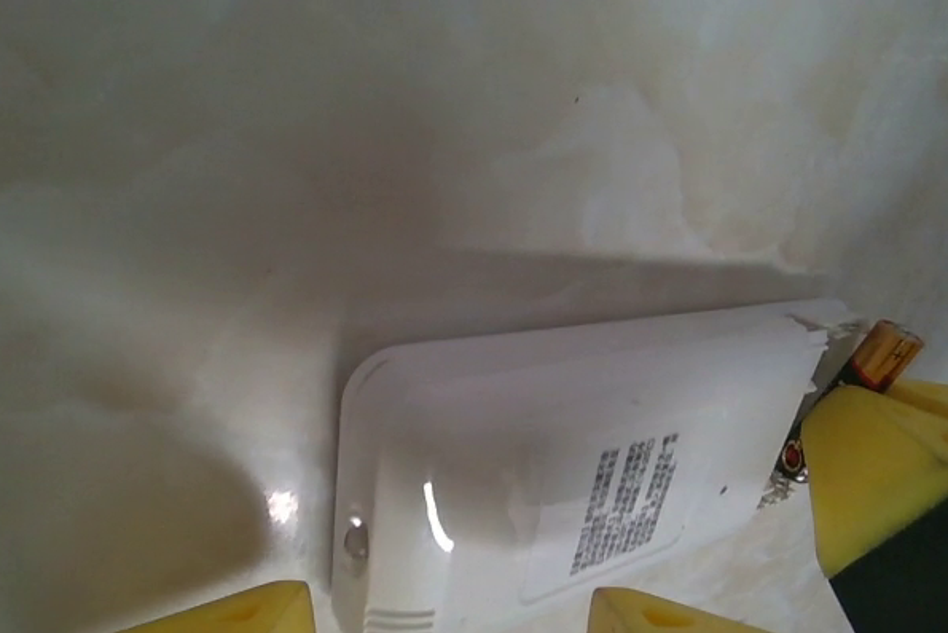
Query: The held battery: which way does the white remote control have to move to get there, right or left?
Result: right
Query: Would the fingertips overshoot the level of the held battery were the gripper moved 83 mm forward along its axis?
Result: yes
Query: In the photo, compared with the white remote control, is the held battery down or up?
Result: up
